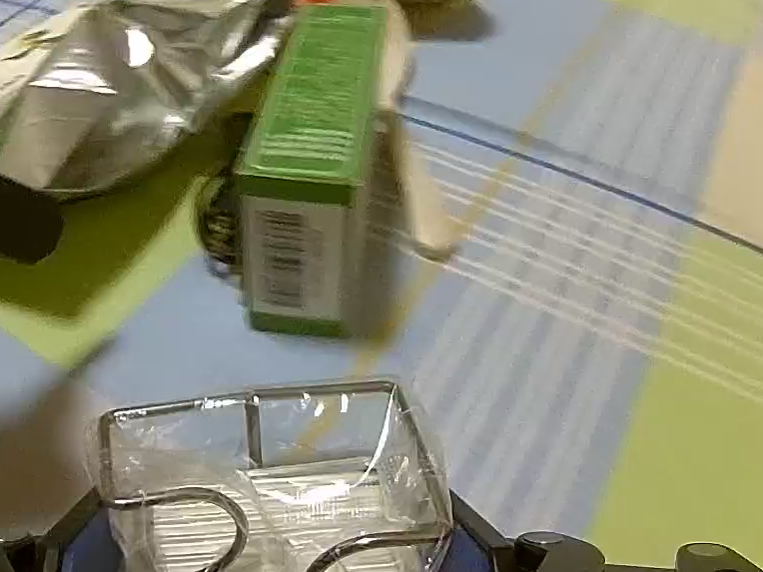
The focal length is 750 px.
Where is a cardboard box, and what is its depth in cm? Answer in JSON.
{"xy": [305, 167], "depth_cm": 18.1}
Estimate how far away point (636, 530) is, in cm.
16.9
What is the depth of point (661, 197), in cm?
25.5
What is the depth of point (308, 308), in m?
0.210
